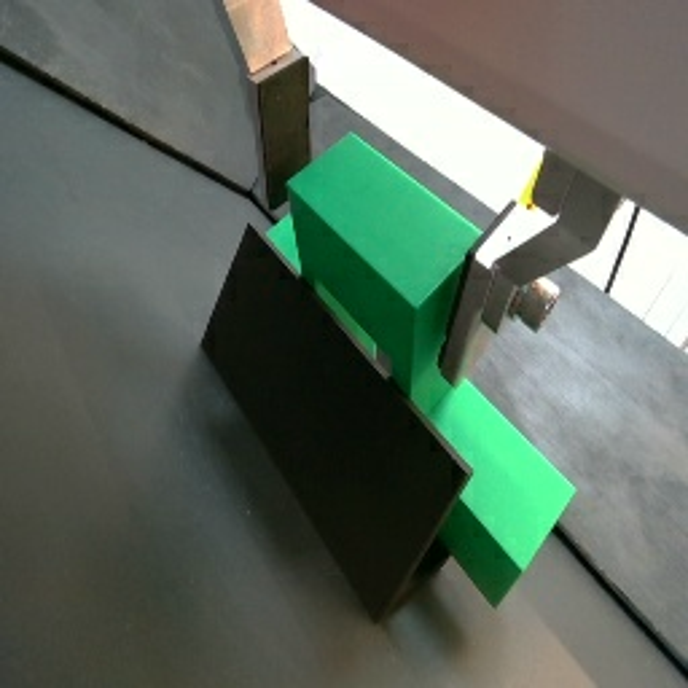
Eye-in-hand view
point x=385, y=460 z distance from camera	138 mm.
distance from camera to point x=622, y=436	342 mm.
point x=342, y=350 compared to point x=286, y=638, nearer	Point x=286, y=638.
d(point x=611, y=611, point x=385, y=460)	233 mm.
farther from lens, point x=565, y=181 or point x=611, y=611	Point x=611, y=611.
